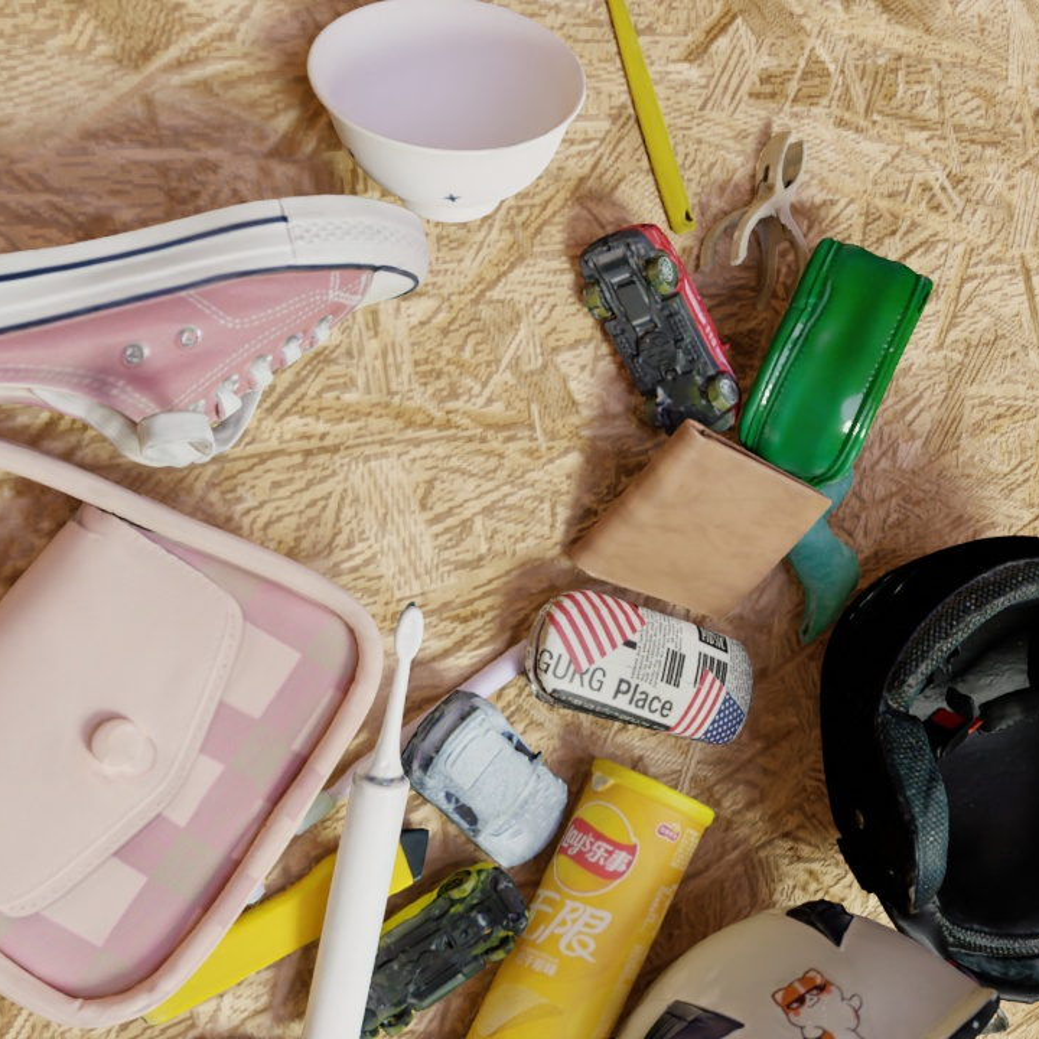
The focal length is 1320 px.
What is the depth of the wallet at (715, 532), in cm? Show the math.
Opposite edges: (570, 558), (828, 501)
Real size ~ 14.3 cm
Apparent size = sqrt((828 - 570)**2 + (558 - 501)**2) = 264 px
Distance = focal length * real size / apparent size = 1320 * 14.3 / 264 = 71.5 cm
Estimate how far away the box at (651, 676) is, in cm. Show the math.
Opposite edges: (527, 637), (751, 696)
Real size ~ 12.6 cm
Apparent size = sqrt((751 - 527)**2 + (696 - 637)**2) = 232 px
Distance = focal length * real size / apparent size = 1320 * 12.6 / 232 = 71.7 cm
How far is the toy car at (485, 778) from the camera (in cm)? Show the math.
Opposite edges: (421, 719), (554, 835)
Real size ~ 8.8 cm
Apparent size = sqrt((554 - 421)**2 + (835 - 719)**2) = 176 px
Distance = focal length * real size / apparent size = 1320 * 8.8 / 176 = 66.0 cm
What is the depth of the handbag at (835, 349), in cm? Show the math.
Opposite edges: (877, 255), (781, 469)
Real size ~ 13.2 cm
Apparent size = sqrt((877 - 781)**2 + (469 - 255)**2) = 235 px
Distance = focal length * real size / apparent size = 1320 * 13.2 / 235 = 74.1 cm
